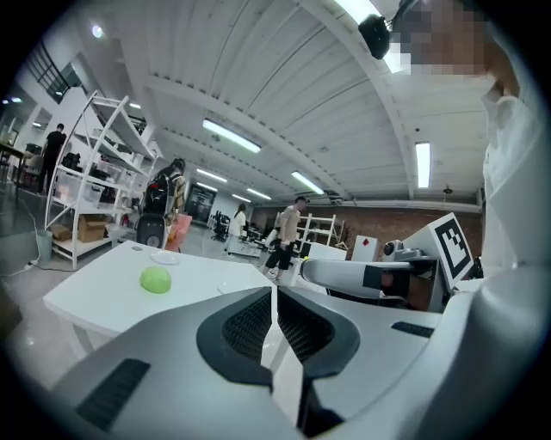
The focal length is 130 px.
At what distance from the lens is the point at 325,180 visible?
3.327 metres

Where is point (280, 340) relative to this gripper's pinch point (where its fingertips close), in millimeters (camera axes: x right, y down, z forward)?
(9, 315, 210)

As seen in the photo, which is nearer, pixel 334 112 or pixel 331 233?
pixel 334 112

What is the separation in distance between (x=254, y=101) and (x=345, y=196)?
366.4 centimetres

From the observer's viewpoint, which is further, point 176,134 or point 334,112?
point 176,134

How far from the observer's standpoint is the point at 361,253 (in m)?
2.863

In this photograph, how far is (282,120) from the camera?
197.3 cm

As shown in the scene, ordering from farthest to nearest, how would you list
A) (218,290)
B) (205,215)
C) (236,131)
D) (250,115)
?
(205,215) > (236,131) > (250,115) > (218,290)

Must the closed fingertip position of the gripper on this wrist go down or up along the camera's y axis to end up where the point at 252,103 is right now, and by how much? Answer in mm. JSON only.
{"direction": "up", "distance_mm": 2024}

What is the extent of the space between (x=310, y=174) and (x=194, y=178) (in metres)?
4.890

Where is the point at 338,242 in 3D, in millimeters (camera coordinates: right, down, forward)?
(2055, 675, 3923)

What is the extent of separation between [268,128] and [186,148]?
3.235 m

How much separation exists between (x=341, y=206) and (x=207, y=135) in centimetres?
473.3

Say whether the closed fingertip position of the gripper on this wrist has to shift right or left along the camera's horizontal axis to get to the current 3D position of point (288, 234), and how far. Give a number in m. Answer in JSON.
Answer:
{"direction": "right", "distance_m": 0.251}

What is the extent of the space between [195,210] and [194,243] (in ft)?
7.690

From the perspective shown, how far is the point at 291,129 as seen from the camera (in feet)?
6.996

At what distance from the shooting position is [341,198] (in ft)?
13.068

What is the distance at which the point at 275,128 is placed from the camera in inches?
87.12

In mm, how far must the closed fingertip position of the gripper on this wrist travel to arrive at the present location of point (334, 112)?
2351

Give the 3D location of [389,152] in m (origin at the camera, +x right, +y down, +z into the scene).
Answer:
(2.090, -1.268, 1.755)

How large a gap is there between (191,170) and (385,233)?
24.403 feet

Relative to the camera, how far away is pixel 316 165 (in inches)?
119.02

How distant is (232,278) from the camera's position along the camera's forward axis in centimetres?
60.9

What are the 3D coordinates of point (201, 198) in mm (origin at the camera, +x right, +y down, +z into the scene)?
(-3293, -1028, 5346)

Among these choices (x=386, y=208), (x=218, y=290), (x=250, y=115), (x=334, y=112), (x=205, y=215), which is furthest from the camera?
(x=205, y=215)

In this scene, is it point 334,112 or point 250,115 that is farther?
point 250,115

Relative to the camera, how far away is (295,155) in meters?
2.698
